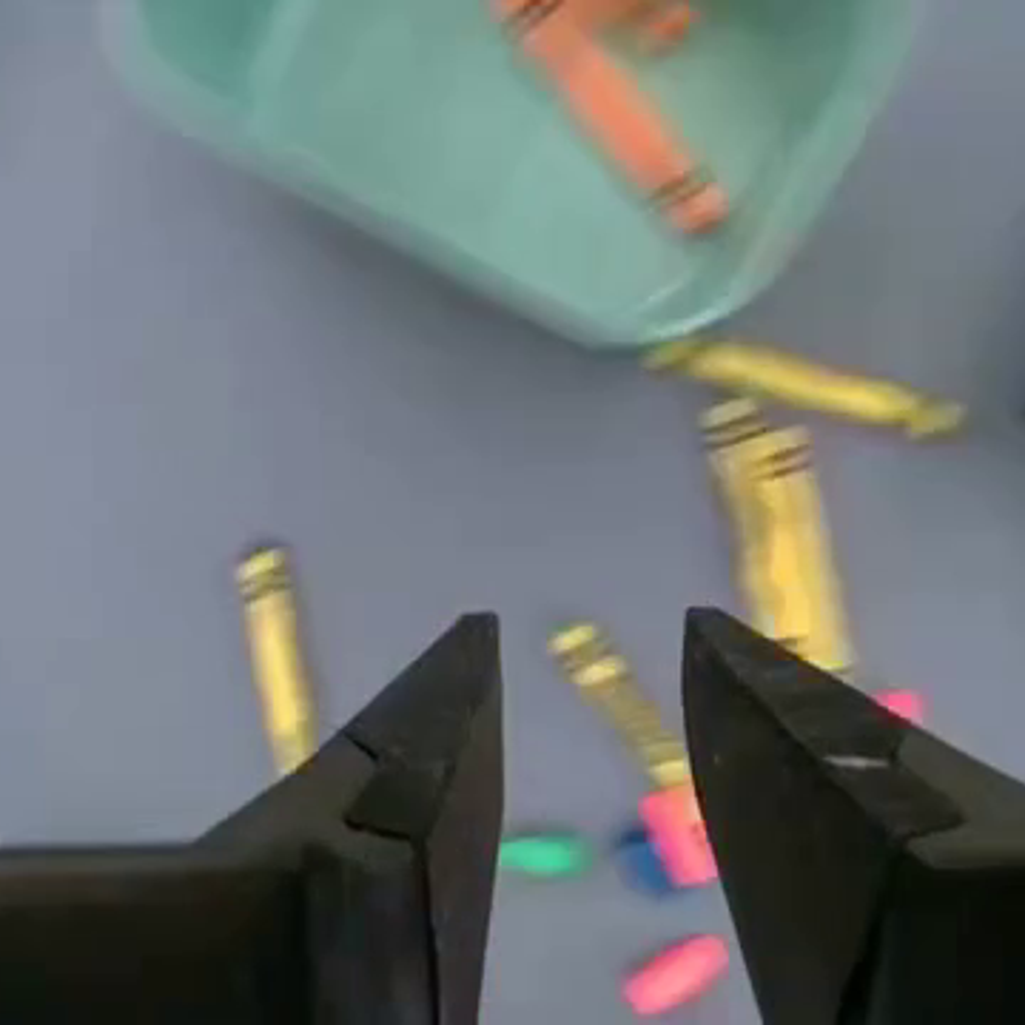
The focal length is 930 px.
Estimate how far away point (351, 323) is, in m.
0.26
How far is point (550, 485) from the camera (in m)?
0.26
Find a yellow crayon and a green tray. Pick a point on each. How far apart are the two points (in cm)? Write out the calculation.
Yellow crayon: at (744, 368), depth ~ 24.5 cm
Green tray: at (377, 101), depth ~ 25.1 cm
Difference in the image plane ~ 12.3 cm
Depth difference = 25.1 - 24.5 = 0.6 cm
Distance = sqrt(difference in the image plane**2 + depth difference**2) = sqrt(12.3**2 + 0.6**2) = 12.3 cm
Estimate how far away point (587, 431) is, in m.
0.26
